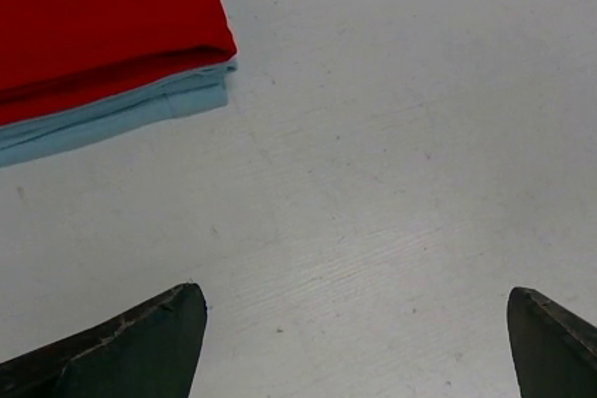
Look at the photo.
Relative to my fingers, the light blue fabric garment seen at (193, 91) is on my left.
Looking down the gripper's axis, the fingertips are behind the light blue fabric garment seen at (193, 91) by 241 mm.
